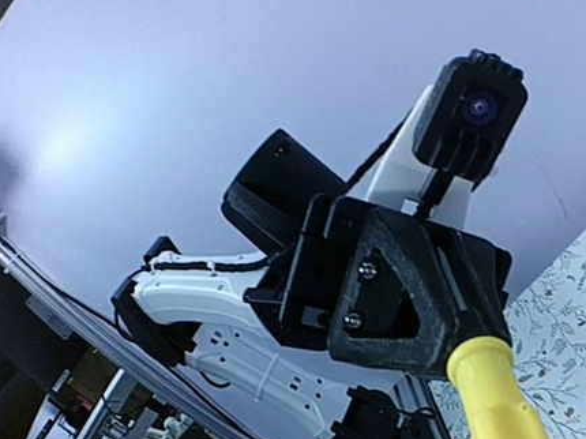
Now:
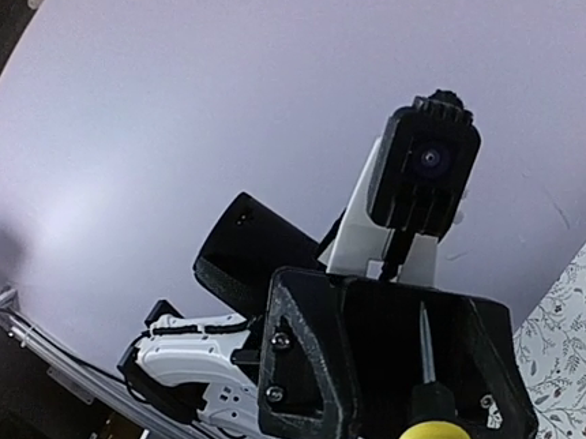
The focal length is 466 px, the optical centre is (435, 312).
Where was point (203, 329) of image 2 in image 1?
[213, 266]
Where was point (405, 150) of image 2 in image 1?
moved
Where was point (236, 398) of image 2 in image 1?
[226, 343]
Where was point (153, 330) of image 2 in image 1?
[154, 265]
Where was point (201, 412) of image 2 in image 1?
[189, 354]
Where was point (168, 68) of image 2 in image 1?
[193, 6]
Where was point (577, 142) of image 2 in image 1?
[585, 135]
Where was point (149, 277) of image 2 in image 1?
[145, 214]
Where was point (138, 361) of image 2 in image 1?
[134, 295]
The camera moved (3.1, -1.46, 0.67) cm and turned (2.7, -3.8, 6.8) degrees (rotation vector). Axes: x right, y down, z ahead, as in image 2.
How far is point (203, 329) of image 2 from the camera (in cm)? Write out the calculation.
In image 1: (213, 266)
Lens distortion: too large to triangulate
Estimated depth ≈ 38.4 cm
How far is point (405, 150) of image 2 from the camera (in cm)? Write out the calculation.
In image 1: it moved, so can't triangulate
Estimated depth ≈ 17.1 cm
